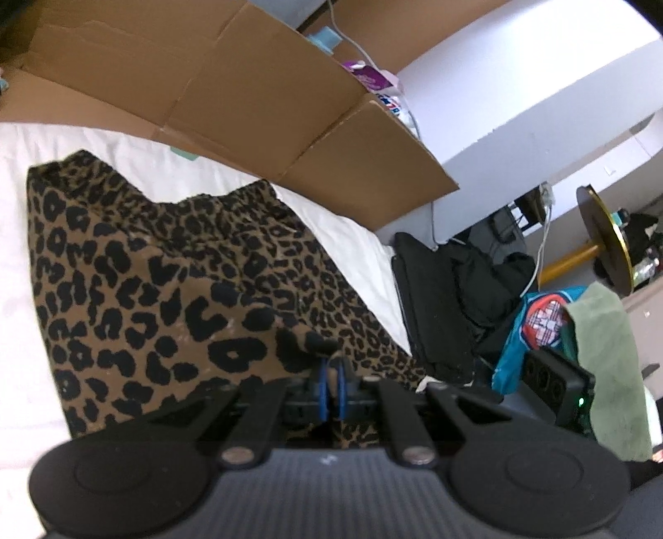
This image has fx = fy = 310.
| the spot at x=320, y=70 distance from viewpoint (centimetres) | 32.4 |
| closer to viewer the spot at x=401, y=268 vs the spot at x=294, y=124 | spot at x=294, y=124 |
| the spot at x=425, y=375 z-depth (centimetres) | 45.6 |
